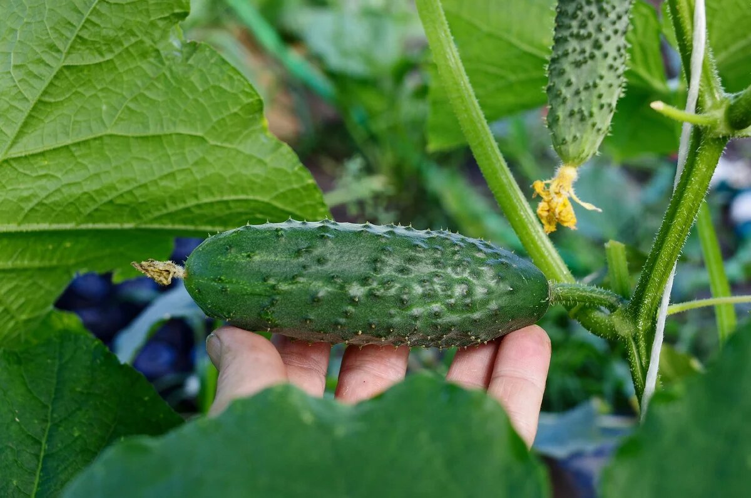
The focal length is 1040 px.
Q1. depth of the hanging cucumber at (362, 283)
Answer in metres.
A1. 0.326 m

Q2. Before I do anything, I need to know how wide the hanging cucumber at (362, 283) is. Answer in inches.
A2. 1.5 in

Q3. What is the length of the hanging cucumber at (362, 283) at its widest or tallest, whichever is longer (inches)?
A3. 5.2 in

